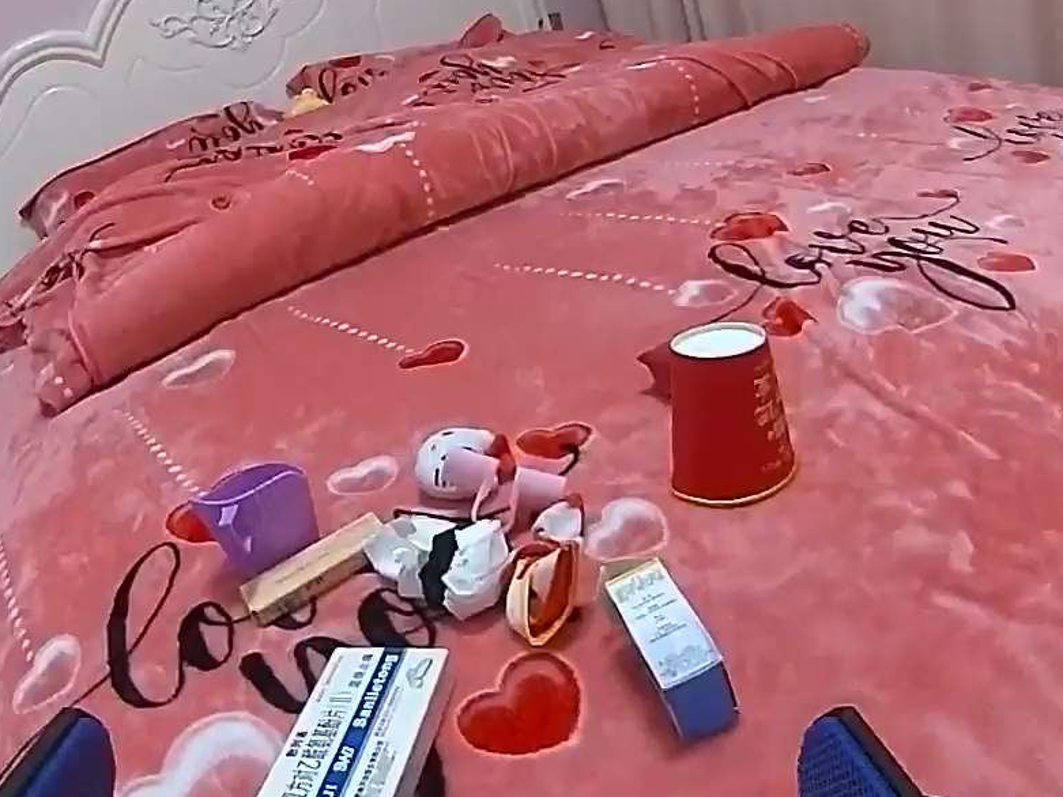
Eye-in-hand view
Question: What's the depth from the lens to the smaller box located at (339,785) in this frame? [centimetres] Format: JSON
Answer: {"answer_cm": 31.0}

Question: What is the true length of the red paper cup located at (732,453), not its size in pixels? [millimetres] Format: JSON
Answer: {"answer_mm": 94}

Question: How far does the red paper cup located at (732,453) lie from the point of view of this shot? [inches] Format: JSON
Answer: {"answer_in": 16.1}

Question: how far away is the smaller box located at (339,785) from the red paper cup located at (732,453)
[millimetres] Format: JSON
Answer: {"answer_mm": 250}

